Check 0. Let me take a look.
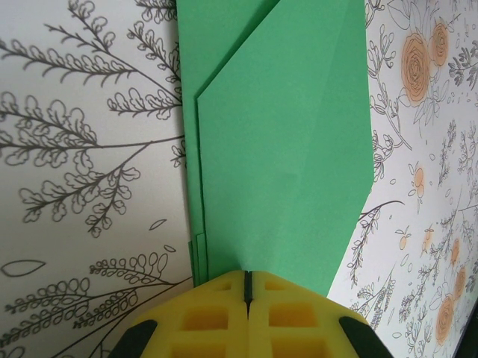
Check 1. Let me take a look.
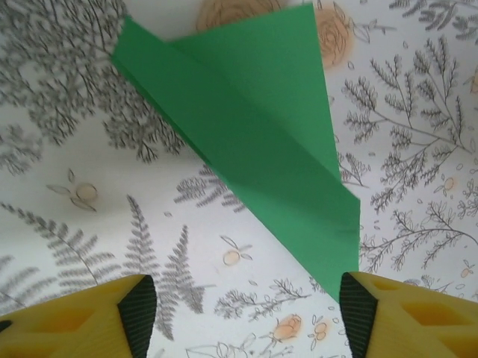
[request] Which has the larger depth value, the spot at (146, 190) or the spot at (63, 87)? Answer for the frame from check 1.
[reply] spot at (146, 190)
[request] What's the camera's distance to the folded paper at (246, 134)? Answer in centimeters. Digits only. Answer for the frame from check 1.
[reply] 12.6
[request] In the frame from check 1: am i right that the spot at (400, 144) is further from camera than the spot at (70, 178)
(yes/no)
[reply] Yes
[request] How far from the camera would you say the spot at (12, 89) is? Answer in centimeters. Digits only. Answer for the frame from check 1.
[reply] 9.8
